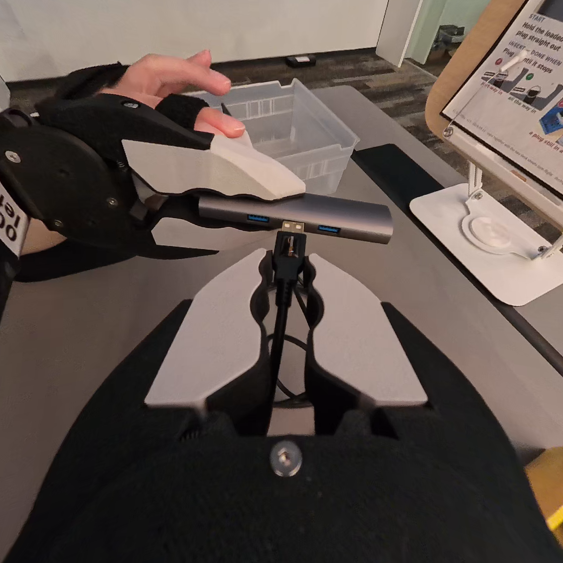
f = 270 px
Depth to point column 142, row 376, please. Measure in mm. 72 mm.
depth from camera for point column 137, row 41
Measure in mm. 2036 mm.
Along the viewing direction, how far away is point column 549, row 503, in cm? 18.0 cm.
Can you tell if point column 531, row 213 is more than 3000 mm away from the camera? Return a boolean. False
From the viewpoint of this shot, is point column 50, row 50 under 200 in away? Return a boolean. True
